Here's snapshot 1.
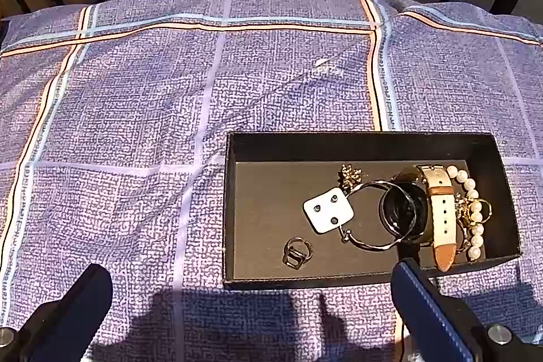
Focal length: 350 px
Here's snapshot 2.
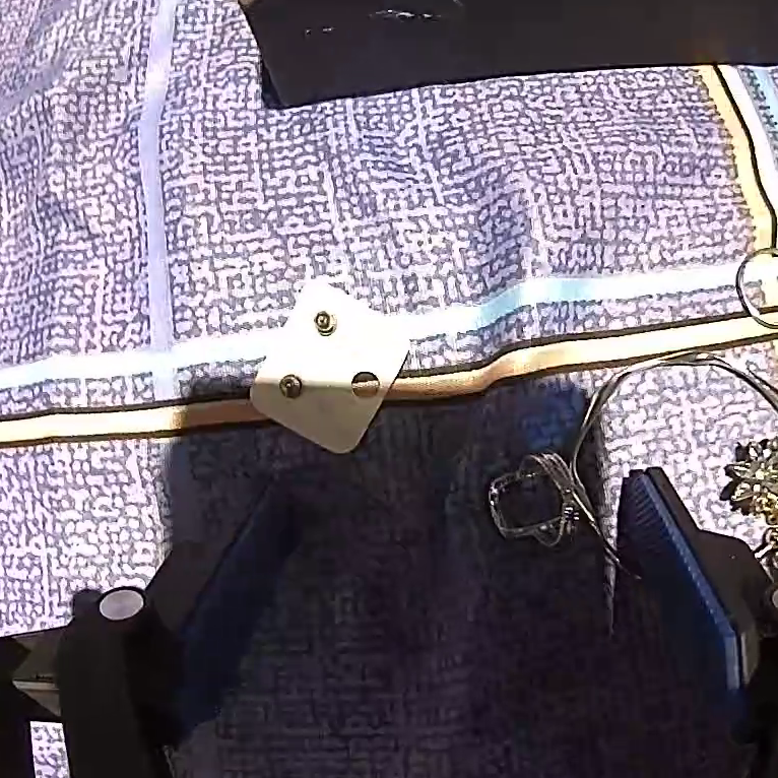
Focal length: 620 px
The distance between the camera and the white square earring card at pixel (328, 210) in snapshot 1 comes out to 236 millimeters.
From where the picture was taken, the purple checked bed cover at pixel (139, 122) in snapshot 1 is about 277 millimeters away.
